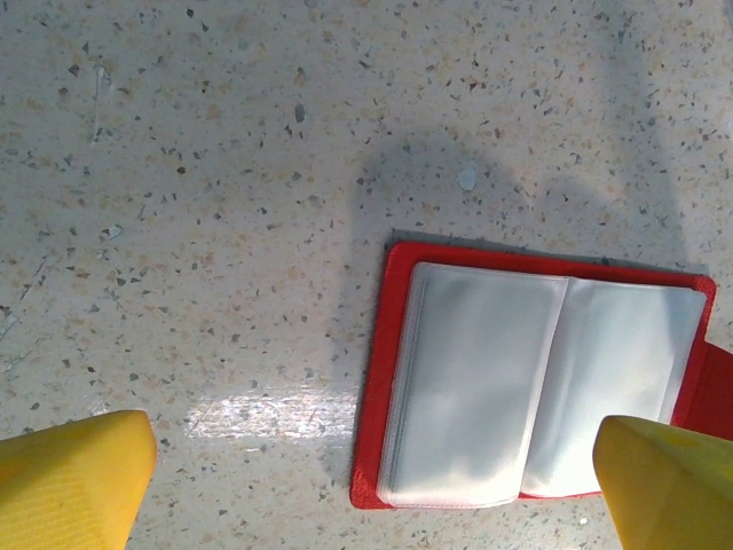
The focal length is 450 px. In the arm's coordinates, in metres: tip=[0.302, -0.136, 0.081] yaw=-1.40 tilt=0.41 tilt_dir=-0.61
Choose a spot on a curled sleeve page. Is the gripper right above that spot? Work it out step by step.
Curled sleeve page: at (472, 363)
Spot straight below the gripper: (316, 335)
Error right in the image ~ 0.057 m
Error up in the image ~ -0.013 m
Image right, in the arm's axes = (cos(yaw), sin(yaw)) = (cos(-1.40), sin(-1.40)) = (0.170, -0.985)
Image up, in the arm's axes = (-sin(yaw), cos(yaw)) = (0.985, 0.170)
Move = error right * image right + error up * image up = 0.057 * (0.170, -0.985) + (-0.013) * (0.985, 0.170) = (-0.003, -0.058) m
Goal = tip + move = (0.302, -0.136) + (-0.003, -0.058) = (0.299, -0.194) m
Length of the move = sqrt((-0.003)**2 + (-0.058)**2) = 0.058 m
Lined up (within 0.02 m)? 0.058 >= 0.02, so no
